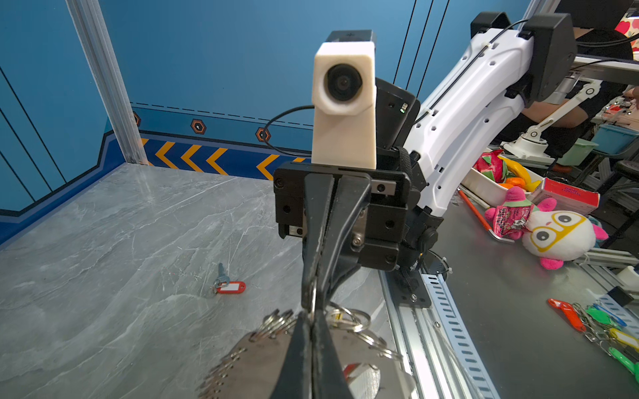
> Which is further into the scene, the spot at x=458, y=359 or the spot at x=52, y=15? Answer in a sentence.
The spot at x=52, y=15, it's more distant.
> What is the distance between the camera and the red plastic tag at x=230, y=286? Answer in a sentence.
That's 39.6 cm.
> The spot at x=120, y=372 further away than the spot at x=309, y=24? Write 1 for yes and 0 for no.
0
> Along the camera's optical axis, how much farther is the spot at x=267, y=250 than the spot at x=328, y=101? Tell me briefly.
About 33.2 cm.
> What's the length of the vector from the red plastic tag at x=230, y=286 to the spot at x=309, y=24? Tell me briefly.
Somewhere around 57.5 cm.
